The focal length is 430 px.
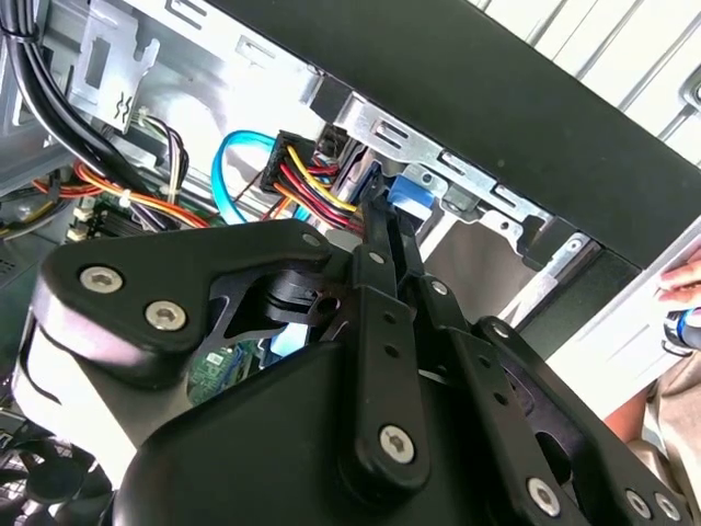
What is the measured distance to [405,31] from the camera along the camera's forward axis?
120 millimetres

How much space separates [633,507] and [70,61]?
1.154 ft

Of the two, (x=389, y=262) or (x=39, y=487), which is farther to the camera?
(x=39, y=487)

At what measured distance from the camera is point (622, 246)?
14.9 centimetres

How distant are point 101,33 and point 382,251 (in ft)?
0.674

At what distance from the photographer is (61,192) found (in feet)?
0.925

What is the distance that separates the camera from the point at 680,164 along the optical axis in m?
0.136

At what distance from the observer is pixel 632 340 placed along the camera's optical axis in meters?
0.390

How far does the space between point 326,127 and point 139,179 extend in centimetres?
11.4

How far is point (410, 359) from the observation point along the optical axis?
0.278 feet

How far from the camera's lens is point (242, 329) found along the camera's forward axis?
4.46 inches

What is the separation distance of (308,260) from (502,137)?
73 millimetres

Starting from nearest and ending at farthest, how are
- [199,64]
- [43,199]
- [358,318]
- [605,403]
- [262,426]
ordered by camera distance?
[262,426] < [358,318] < [199,64] < [43,199] < [605,403]

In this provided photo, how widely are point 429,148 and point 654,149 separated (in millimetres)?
69

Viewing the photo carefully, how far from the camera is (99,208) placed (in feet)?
1.038

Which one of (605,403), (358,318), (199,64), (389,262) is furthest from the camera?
(605,403)

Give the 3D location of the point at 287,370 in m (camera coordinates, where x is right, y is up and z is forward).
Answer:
(-0.011, -0.020, 0.077)

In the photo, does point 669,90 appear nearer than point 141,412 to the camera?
No

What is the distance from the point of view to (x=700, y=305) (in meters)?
0.329

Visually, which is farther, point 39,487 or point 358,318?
point 39,487

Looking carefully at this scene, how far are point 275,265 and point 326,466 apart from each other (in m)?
0.050

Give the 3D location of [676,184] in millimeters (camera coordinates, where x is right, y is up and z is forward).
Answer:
(106, 25, 139)

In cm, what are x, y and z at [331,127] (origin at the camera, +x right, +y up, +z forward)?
(-1.1, 8.3, 27.0)
